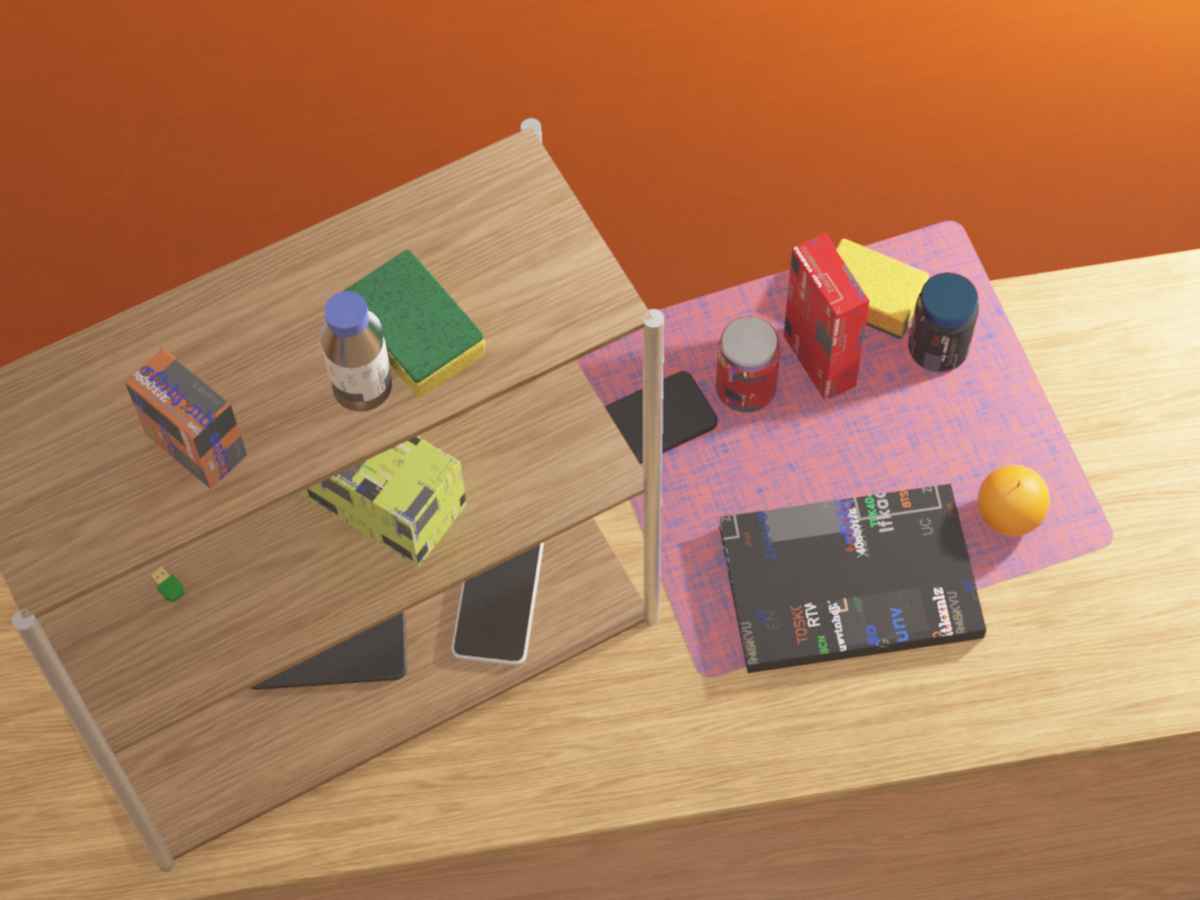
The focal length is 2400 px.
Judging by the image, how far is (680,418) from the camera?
2387 mm

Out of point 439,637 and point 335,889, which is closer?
point 439,637

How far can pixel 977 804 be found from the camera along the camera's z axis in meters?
3.038

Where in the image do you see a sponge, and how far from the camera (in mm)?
[419,323], 1761 mm

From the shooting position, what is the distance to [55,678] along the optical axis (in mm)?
1770

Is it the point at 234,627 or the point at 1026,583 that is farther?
the point at 1026,583

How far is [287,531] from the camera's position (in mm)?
2028

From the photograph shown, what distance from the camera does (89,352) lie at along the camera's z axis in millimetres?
1788

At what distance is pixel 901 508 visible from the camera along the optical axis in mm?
2324

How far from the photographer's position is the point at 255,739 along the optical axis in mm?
2241

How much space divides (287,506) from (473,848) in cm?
38.5

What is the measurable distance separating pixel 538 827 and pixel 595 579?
9.89 inches

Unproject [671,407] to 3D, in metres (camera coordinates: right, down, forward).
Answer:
(0.071, -0.042, 2.393)

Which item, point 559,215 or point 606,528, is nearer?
point 559,215

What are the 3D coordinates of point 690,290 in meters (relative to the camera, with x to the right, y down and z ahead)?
(0.114, -0.200, 3.014)

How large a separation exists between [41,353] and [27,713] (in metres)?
0.588

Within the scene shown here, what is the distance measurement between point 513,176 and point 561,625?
57.8 cm

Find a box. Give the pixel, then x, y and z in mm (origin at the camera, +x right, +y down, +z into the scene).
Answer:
(825, 316), at (214, -127, 2283)

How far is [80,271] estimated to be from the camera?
9.021ft
